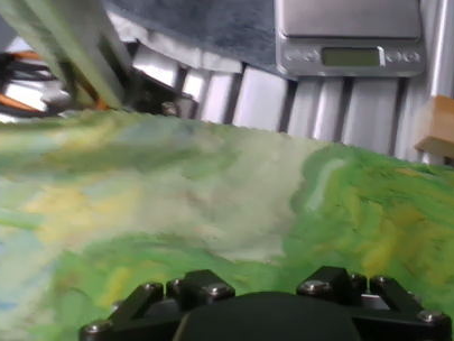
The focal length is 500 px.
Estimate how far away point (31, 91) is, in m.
0.351
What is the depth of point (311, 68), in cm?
35.8
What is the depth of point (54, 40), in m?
0.229
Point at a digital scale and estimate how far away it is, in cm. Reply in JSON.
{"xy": [350, 31], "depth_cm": 36.1}
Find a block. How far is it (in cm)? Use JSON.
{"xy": [448, 117], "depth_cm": 34.0}
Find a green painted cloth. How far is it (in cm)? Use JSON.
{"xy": [73, 208], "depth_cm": 33.0}
